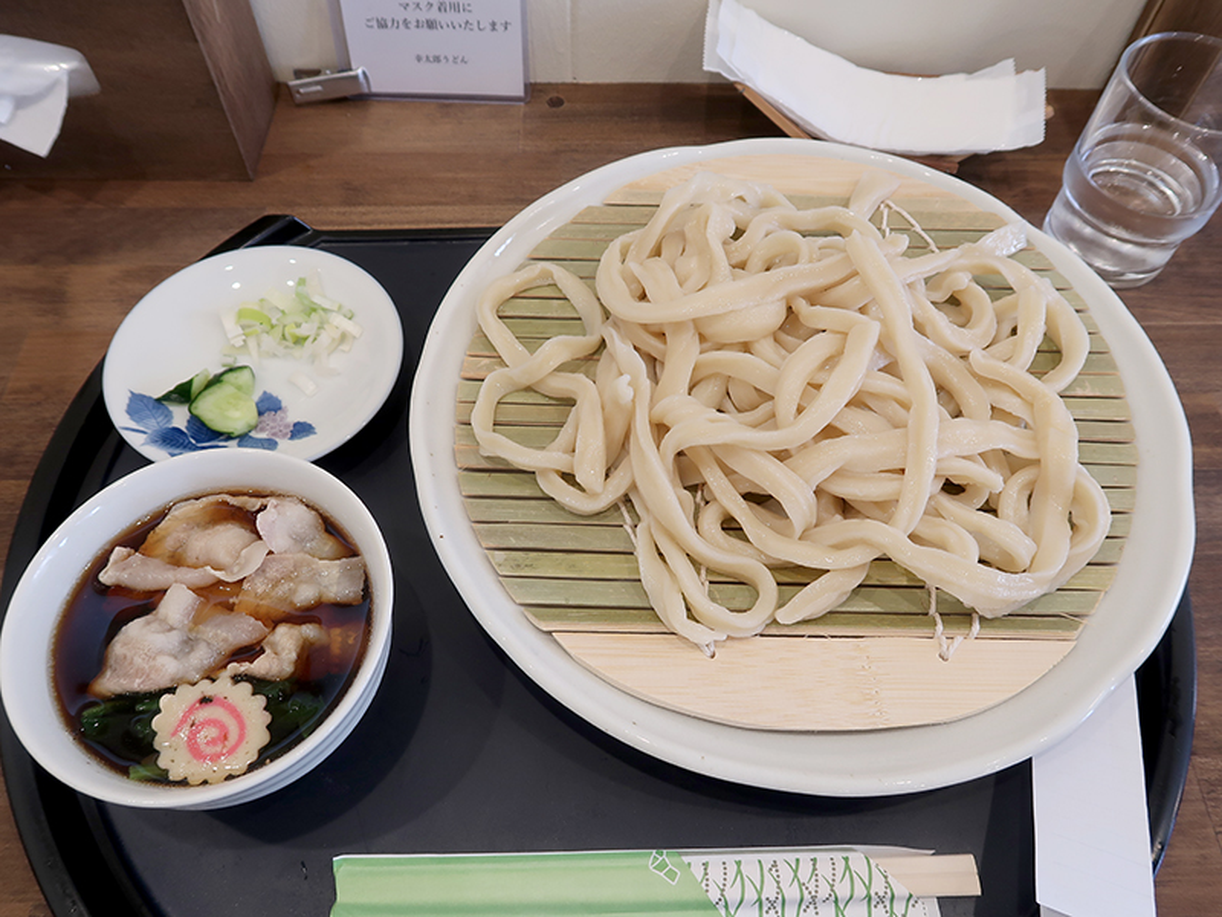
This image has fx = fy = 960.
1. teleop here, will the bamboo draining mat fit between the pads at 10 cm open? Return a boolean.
false
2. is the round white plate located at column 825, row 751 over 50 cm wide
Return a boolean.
false
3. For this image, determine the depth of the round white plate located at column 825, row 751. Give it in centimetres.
31.2 cm
